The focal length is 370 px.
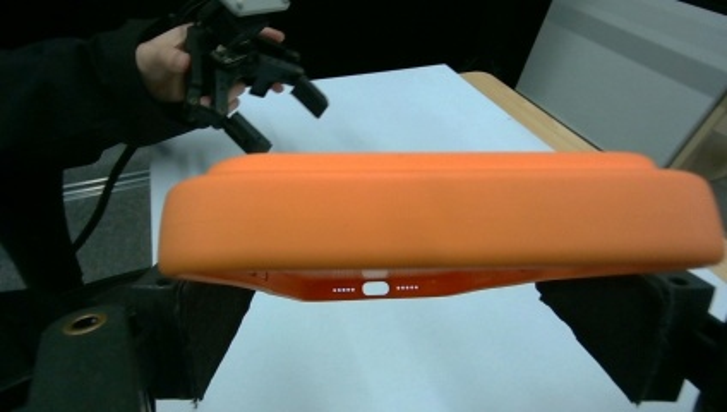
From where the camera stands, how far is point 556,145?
1.809 feet

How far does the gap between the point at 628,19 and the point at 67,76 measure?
1606 millimetres

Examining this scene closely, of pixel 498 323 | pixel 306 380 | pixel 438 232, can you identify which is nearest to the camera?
pixel 438 232

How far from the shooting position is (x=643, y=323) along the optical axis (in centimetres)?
7.3

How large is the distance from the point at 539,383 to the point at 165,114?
0.406 meters

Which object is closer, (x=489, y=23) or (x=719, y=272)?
(x=719, y=272)

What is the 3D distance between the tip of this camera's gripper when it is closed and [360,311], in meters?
0.215

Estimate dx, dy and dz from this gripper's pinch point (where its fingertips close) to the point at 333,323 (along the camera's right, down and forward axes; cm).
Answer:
(-3.3, 8.9, 19.0)

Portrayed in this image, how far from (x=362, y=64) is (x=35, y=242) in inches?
40.13

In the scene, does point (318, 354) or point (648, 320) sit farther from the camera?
point (318, 354)

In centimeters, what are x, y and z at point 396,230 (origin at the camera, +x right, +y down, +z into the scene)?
(0.5, 0.4, 5.3)

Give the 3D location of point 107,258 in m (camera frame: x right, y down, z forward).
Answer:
(-0.773, 0.160, 1.119)

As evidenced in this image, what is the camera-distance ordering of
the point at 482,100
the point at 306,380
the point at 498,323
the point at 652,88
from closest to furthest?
the point at 306,380 < the point at 498,323 < the point at 482,100 < the point at 652,88

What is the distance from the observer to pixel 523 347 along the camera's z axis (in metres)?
0.297

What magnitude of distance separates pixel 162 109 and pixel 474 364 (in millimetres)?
365

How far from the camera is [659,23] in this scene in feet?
3.964

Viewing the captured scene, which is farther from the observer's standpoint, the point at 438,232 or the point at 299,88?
the point at 299,88

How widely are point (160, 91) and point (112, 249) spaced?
1.008m

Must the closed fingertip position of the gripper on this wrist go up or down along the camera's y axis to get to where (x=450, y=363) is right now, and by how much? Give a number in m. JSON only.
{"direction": "down", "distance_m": 0.114}

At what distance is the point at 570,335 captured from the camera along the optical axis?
12.08 inches

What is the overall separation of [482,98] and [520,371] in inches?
17.38

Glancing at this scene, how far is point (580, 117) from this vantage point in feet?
5.045

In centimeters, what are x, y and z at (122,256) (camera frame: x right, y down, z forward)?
(-73.0, 15.6, 112.5)

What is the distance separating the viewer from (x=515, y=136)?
523 mm

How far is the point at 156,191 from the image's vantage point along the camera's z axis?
1.308 feet

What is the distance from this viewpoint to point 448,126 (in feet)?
1.747

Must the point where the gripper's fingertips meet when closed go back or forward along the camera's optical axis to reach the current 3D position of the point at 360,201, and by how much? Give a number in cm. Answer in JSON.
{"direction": "back", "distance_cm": 5.9}
